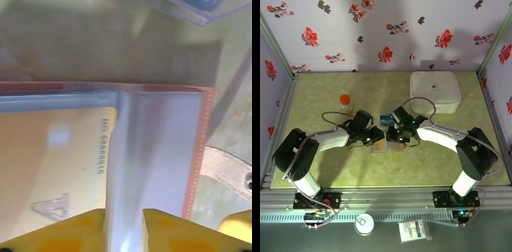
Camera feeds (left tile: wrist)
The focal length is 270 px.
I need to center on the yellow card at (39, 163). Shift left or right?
left
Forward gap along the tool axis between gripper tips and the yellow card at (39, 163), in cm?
0.8 centimeters
